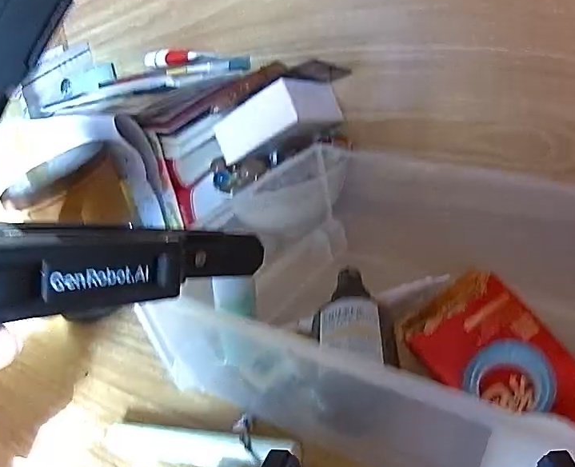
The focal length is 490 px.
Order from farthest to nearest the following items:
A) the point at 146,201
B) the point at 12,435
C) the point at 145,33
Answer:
the point at 145,33 > the point at 146,201 > the point at 12,435

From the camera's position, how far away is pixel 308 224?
33.9 centimetres

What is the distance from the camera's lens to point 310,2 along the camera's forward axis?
36.9 cm

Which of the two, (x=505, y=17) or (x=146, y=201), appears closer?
(x=505, y=17)

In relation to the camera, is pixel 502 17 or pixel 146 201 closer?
pixel 502 17

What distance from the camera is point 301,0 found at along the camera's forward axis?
372mm

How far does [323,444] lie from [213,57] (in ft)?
1.152

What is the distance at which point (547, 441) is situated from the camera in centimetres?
11.3

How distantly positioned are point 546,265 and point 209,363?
19.6cm

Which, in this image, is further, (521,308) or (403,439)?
(521,308)

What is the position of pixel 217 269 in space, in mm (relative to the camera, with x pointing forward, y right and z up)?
(196, -28, -13)

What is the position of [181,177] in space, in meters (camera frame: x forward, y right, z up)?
(0.389, -0.085, 0.046)

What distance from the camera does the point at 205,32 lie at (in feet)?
1.431

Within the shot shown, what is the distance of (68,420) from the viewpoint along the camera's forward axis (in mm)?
277

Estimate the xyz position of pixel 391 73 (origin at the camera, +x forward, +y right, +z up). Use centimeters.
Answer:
(36.3, 7.3, 12.5)

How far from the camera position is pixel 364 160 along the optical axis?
308 millimetres

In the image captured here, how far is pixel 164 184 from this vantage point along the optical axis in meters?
0.390

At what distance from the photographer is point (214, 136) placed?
39.3 cm

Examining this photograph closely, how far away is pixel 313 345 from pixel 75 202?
0.225 metres

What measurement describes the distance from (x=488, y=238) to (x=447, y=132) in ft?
0.375

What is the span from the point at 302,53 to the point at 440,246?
203 millimetres

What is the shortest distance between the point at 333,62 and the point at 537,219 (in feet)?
0.706

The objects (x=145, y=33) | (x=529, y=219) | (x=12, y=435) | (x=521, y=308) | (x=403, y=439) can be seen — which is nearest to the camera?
(x=403, y=439)
